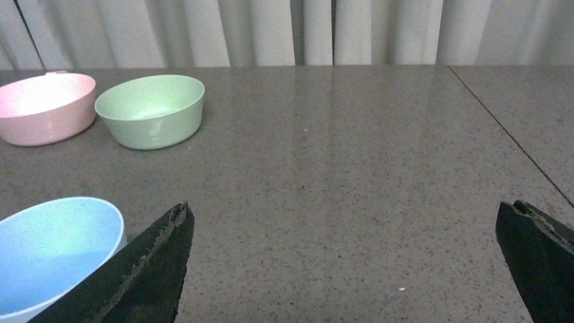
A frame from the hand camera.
For the fingers to line up with the blue cup, the hand should shift 15.5 centimeters to the left.
Counting only the direction the gripper points, the green bowl at <136, 106> is ahead of the jaw tips by 34.0 centimeters.
Relative to where the jaws point in the wrist view, the blue cup is 10.2 centimeters down.
Measured along the approach axis, the fingertips are short of the pink bowl at <28, 119> by 26.6 centimeters.
The remaining forward travel before the fingers are even with the blue cup is 8.3 centimeters.
Relative to my fingers, the pink bowl at <28, 119> is on my left.
